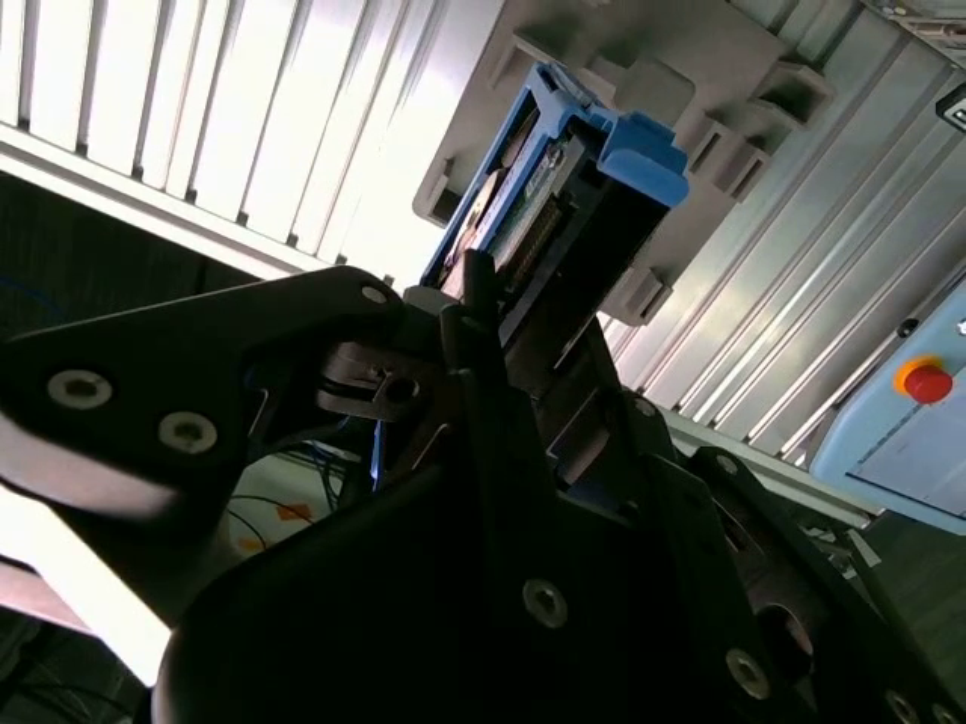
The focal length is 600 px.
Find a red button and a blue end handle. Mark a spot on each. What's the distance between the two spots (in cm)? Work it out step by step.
Red button: at (924, 379), depth ~ 44.5 cm
Blue end handle: at (634, 159), depth ~ 11.8 cm
Gap across the image ~ 30.8 cm
Depth gap = 44.5 - 11.8 = 32.7 cm
Distance = sqrt(gap across the image**2 + depth gap**2) = sqrt(30.8**2 + 32.7**2) = 44.9 cm
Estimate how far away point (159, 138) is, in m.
0.42
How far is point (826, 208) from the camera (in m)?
0.44
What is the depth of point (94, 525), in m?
0.07
